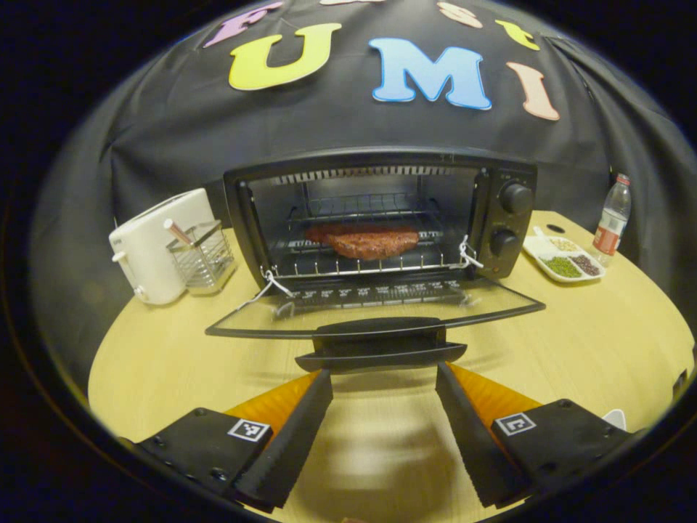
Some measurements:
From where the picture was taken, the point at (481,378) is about 10.3 cm away.
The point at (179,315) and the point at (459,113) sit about 86.5 cm from each other.
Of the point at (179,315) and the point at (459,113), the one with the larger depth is the point at (459,113).
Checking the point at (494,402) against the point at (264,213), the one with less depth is the point at (494,402).
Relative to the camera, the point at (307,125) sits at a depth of 51.4 cm.
